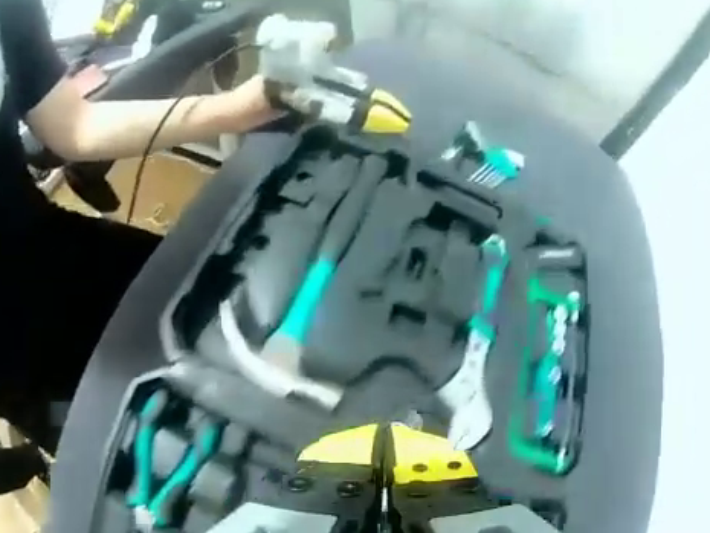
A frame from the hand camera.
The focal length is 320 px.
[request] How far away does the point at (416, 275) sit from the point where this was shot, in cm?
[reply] I'd say 28 cm.
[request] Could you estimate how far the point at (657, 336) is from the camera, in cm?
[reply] Estimated at 33 cm.
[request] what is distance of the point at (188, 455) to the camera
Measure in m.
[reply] 0.17 m, roughly.
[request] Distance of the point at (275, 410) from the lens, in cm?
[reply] The point at (275, 410) sits about 19 cm away.
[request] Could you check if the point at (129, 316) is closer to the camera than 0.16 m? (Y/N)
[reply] N
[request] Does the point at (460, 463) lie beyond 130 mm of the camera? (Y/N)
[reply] N
